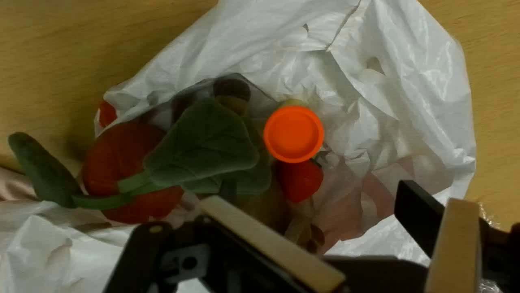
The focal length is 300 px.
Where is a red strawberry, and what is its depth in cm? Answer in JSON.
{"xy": [300, 182], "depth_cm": 29.5}
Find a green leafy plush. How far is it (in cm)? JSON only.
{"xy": [203, 143], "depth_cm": 21.0}
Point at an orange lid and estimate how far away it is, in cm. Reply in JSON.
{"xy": [293, 134], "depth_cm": 25.7}
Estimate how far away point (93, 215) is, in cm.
23.7
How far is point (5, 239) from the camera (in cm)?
19.7
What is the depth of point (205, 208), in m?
0.117
